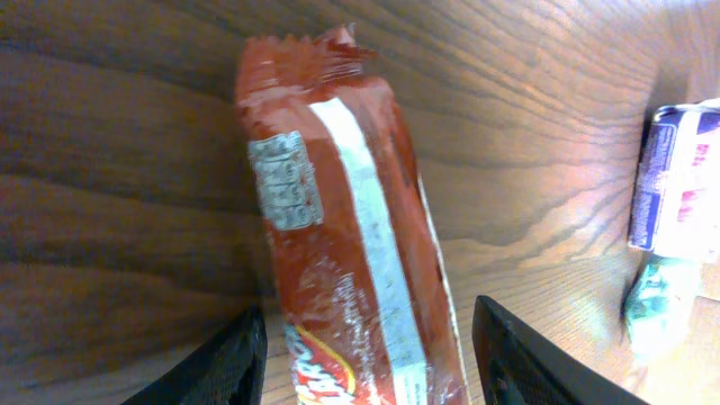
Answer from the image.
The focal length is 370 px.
Query: Which has the larger distance to the camera, the spot at pixel (242,216) or the spot at pixel (552,186)?
Result: the spot at pixel (552,186)
Query: The spot at pixel (583,353) and the spot at pixel (46,106): which one is nearer to the camera?
Result: the spot at pixel (46,106)
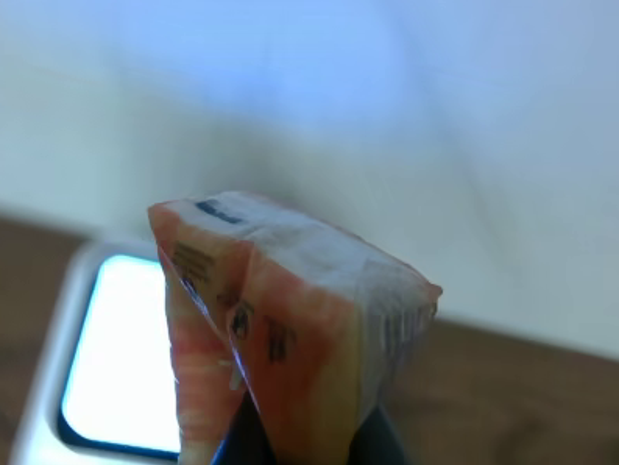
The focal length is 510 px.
Query: Which has the larger distance to the camera, the spot at pixel (591,219) or the spot at pixel (229,312)?
Result: the spot at pixel (591,219)
Query: The spot at pixel (588,418) and the spot at pixel (510,203): which one is nearer to the camera?
Result: the spot at pixel (510,203)
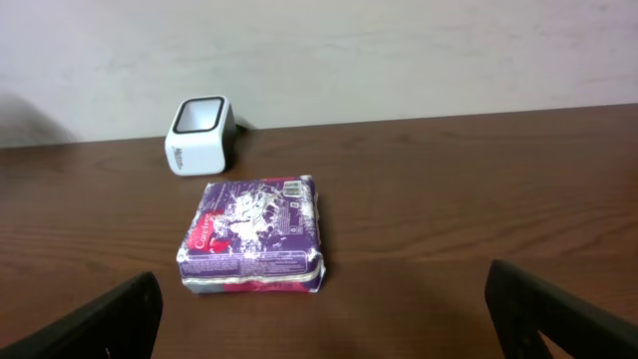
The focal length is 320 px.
Query: Which has the larger distance to the camera, the spot at pixel (156,207) or the spot at pixel (570,236)?
Result: the spot at pixel (156,207)
Query: The spot at pixel (545,174) and the spot at pixel (78,295): which one is nearer to the camera?
Result: the spot at pixel (78,295)
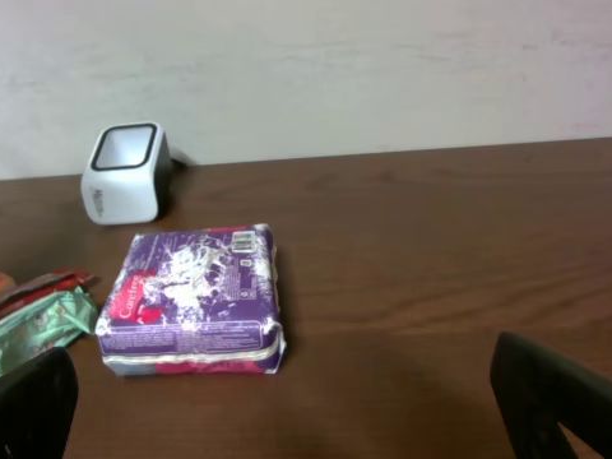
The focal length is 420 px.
Query: Which has the larger distance to the camera, the spot at pixel (307,258) or the spot at pixel (106,388)?
Result: the spot at pixel (307,258)
Query: The spot at pixel (209,362) and the spot at pixel (513,426): which one is nearer to the camera?
Result: the spot at pixel (513,426)
